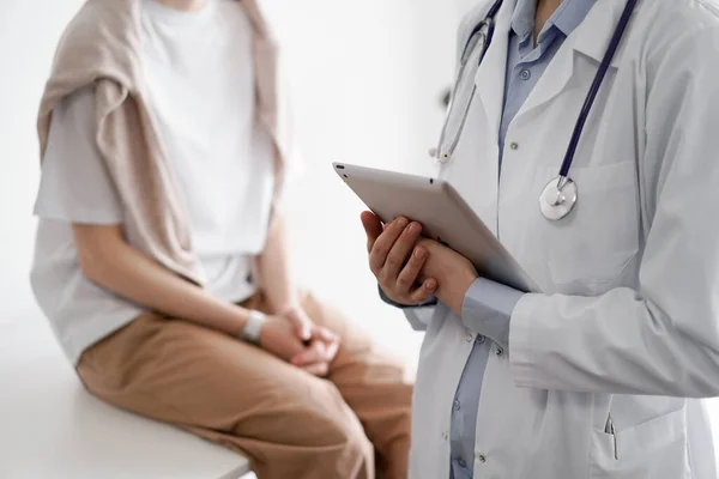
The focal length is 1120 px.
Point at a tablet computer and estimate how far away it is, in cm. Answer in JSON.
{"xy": [435, 218], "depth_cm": 119.4}
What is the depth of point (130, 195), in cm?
177.8
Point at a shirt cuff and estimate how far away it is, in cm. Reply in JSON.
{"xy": [490, 309], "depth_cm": 119.7}
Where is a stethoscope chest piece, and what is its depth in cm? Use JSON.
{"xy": [559, 198], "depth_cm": 117.0}
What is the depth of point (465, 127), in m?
1.330
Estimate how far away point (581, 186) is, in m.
1.173
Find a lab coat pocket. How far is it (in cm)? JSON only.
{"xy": [596, 230], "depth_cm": 117.0}
